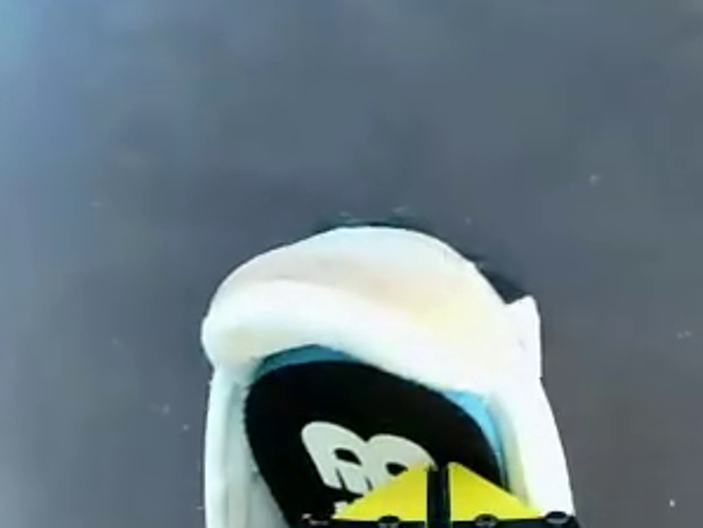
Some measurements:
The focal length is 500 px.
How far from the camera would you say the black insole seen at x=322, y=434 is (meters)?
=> 0.101 meters.
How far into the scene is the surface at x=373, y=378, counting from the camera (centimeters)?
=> 8.9 centimeters.
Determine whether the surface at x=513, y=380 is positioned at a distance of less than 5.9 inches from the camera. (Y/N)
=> Y.
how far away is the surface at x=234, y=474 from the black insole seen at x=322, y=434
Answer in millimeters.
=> 27 millimeters.
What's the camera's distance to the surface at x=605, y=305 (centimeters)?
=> 17.2 centimeters.
